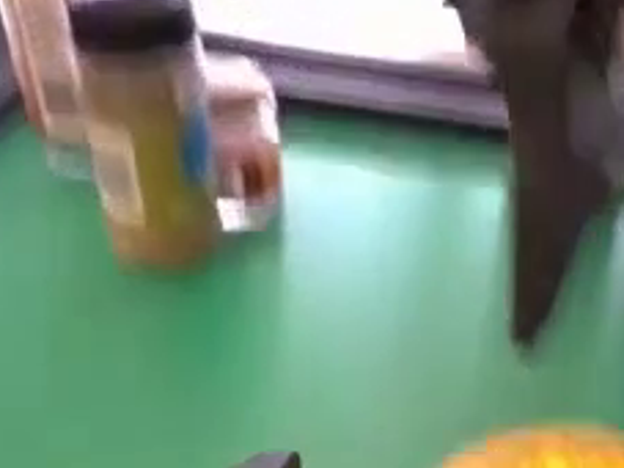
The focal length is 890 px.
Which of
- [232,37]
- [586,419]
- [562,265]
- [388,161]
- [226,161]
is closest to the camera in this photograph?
[562,265]

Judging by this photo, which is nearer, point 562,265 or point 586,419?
point 562,265

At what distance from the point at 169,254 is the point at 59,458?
105 mm

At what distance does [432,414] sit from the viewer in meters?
0.293

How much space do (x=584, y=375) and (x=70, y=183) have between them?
25.1 centimetres

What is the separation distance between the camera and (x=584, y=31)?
0.207 meters

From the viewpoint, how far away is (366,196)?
0.420 meters

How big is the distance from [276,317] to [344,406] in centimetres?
5.6

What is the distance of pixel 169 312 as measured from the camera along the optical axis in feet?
1.148

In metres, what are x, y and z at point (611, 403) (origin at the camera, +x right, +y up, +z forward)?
(0.102, -0.058, 0.291)

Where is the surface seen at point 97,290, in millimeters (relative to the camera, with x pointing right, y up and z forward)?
(-80, -23, 364)

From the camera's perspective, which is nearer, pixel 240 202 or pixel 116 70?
pixel 116 70

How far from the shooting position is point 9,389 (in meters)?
0.317

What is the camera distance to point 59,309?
354 millimetres

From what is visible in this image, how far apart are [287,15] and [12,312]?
29.9 centimetres

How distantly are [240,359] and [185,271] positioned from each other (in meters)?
0.063

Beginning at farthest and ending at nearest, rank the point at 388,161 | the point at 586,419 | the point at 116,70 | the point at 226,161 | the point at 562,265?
1. the point at 388,161
2. the point at 226,161
3. the point at 116,70
4. the point at 586,419
5. the point at 562,265

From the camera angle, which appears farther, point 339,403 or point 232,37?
point 232,37

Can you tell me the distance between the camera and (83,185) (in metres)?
0.435

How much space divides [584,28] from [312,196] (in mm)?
225

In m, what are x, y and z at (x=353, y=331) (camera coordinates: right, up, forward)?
(0.016, -0.036, 0.335)

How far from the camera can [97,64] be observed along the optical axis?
33.7 centimetres

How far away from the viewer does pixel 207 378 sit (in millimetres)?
315
